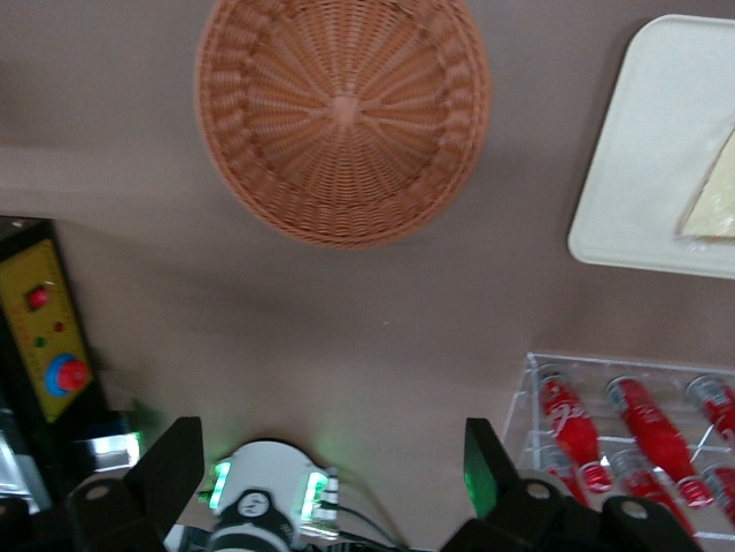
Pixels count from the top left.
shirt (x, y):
Not found.
measured depth of the cream rectangular plastic tray at column 654, row 171:
50.1 centimetres.
can see the round reddish-brown wicker basket:
Y.
the spot at pixel column 449, row 96 depth estimate:
46.9 centimetres.
